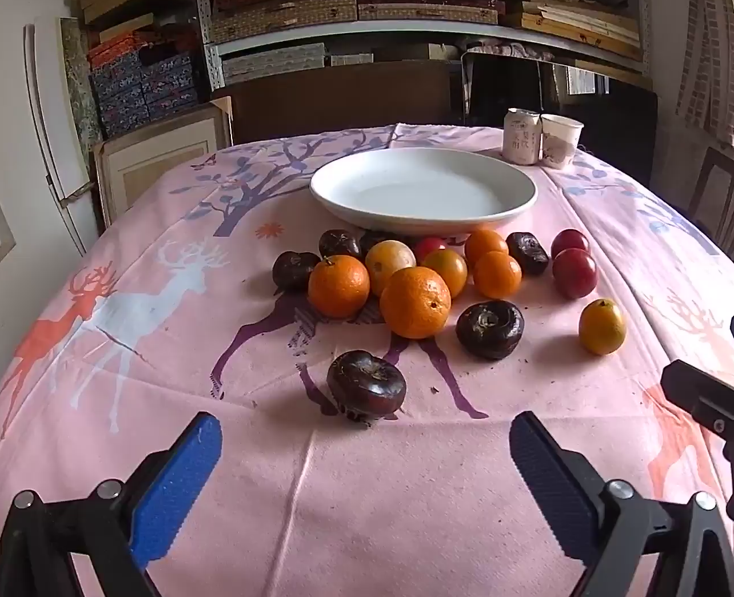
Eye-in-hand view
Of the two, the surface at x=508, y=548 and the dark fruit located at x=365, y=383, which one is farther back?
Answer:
I'd go with the dark fruit located at x=365, y=383.
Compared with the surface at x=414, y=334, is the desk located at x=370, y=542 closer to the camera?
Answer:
Yes
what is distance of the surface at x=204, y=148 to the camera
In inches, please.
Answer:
About 45 in from the camera.
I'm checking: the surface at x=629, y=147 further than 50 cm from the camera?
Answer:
Yes
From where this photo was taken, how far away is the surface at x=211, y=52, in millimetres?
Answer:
I'd estimate 997 mm.
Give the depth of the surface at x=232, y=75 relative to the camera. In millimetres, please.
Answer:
Around 1095 mm.
